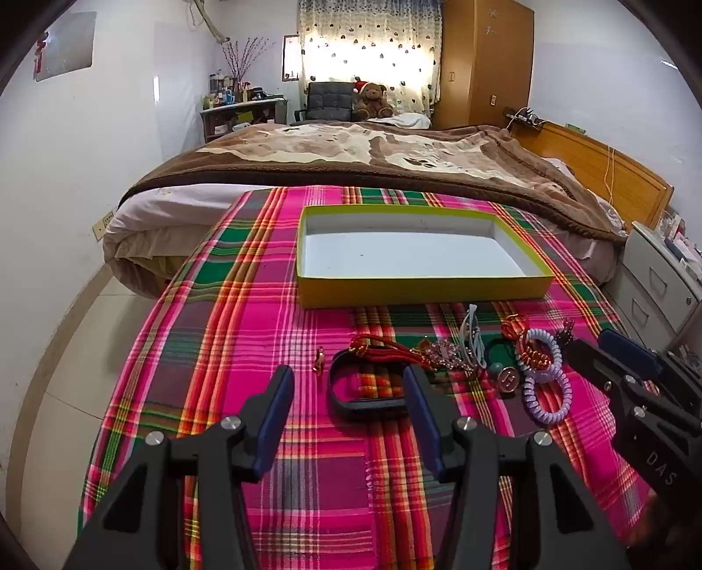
Is the point at (438, 418) at less than 4.3 cm from the camera?
A. Yes
B. No
B. No
The point at (406, 83) and the point at (374, 182): which is further from the camera?
A. the point at (374, 182)
B. the point at (406, 83)
B. the point at (406, 83)
Give me the range from the camera to the point at (380, 127).
A. 152.7 cm
B. 89.3 cm
A. 152.7 cm
which one closer to camera, the point at (370, 172) or the point at (352, 475)?
A. the point at (370, 172)
B. the point at (352, 475)
B. the point at (352, 475)
Find the distance between the point at (510, 401) and the camera.
A. 17.0 cm
B. 30.0 cm
A. 17.0 cm
How far does the point at (406, 83) sit from the point at (510, 401)?
A. 117.9 cm
B. 286.2 cm
C. 75.7 cm
D. 183.7 cm
B. 286.2 cm
